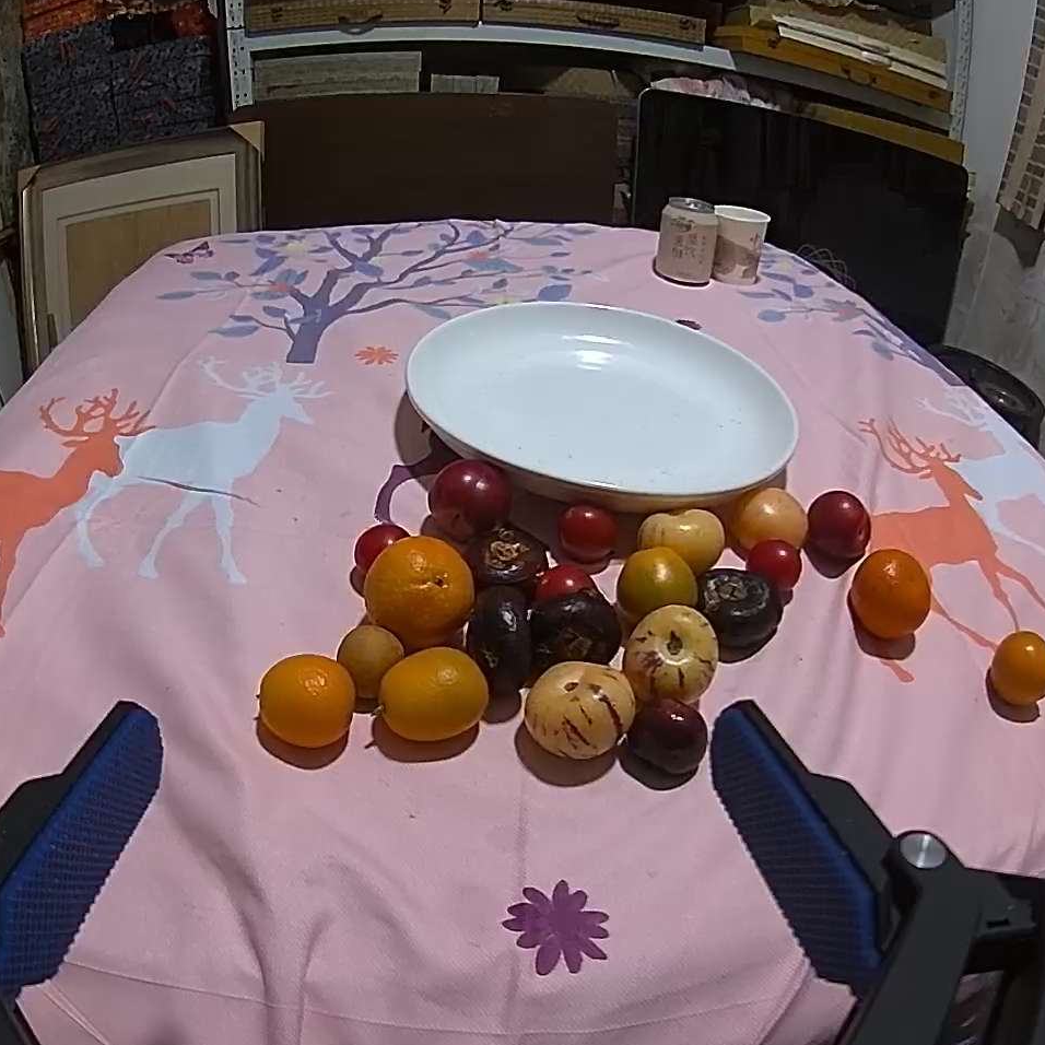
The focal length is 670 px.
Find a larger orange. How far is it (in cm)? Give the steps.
Position in the image: (417, 584)
Endpoints: (377, 556), (462, 623)
Size in the image = √((462 - 377)² + (623 - 556)²) = 108 px
True size ≈ 4.4 cm
Distance = focal length × true size / size in the image = 670 × 4.4 / 108 = 27.3 cm
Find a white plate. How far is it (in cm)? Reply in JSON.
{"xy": [635, 411], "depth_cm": 43.7}
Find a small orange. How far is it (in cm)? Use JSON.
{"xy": [890, 588], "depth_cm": 27.0}
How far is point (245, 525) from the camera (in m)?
0.353
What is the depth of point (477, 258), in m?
0.707
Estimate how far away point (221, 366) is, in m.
0.485
